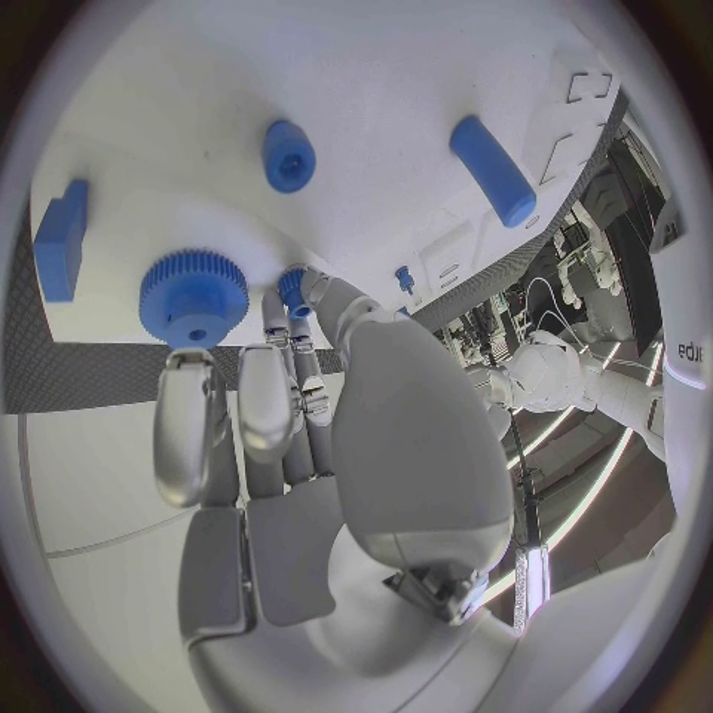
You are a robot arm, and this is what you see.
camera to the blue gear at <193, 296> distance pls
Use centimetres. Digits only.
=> 7.3
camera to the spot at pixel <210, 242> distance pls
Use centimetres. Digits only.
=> 6.7
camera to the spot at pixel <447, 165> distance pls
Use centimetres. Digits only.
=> 6.8
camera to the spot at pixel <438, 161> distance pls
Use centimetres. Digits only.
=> 6.5
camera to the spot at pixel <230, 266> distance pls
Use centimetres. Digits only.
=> 8.2
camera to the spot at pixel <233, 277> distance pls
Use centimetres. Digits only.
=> 8.4
